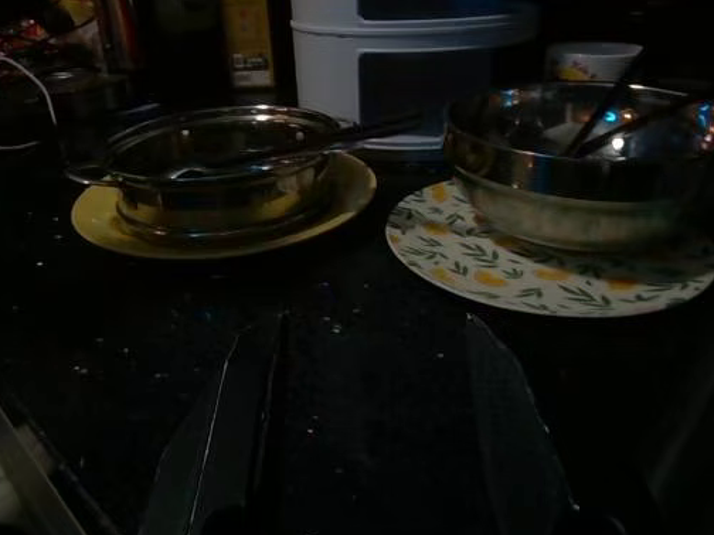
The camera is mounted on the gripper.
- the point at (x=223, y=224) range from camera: 14.0 in
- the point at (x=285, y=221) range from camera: 14.6 in
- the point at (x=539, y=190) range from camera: 11.8 in
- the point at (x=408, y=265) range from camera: 13.0 in
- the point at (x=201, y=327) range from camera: 11.6 in
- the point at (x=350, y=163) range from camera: 17.9 in
